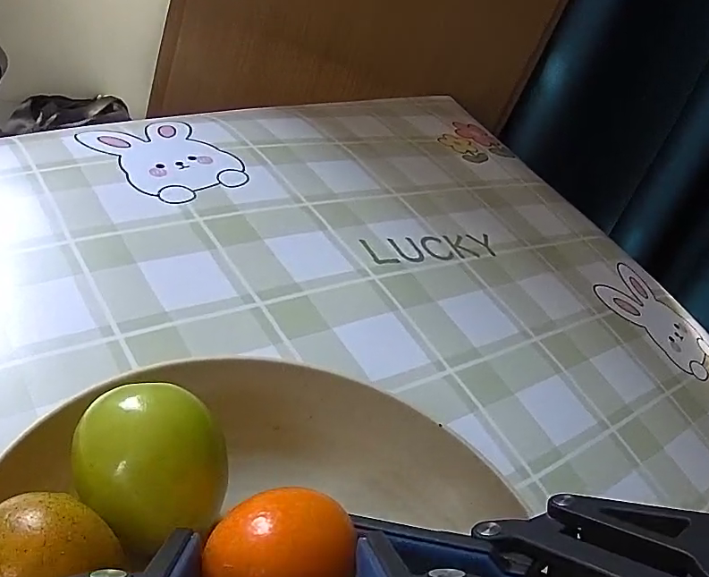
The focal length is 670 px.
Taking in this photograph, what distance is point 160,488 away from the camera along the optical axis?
0.16m

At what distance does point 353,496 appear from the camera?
0.22 m

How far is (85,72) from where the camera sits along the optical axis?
1077mm

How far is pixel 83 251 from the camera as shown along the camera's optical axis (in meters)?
0.27

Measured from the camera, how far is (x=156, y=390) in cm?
17.5

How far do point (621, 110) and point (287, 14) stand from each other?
11.17 inches

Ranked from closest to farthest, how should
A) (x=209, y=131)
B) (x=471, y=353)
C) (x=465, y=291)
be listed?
1. (x=471, y=353)
2. (x=465, y=291)
3. (x=209, y=131)

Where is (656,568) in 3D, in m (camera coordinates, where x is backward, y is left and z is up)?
(-0.146, -0.079, -0.067)

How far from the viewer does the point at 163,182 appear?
328mm

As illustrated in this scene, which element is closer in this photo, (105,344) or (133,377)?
(133,377)

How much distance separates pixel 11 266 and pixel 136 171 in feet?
0.32

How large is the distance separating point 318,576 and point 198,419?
0.186 feet

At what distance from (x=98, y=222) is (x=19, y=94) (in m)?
0.96

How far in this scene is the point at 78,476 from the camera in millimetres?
162

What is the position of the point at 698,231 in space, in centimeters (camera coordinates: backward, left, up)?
(-50.0, -28.3, 5.5)

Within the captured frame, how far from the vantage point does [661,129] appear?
1.666 feet

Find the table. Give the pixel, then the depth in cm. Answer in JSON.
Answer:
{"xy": [198, 284], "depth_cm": 28.0}
